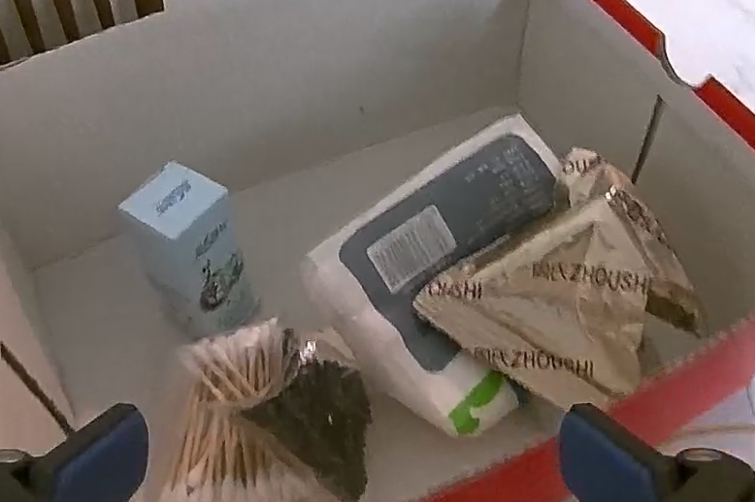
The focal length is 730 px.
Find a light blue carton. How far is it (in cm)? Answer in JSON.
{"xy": [180, 213], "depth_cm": 25.6}
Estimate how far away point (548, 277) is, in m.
0.252
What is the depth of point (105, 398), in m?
0.289
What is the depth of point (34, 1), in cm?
90.9
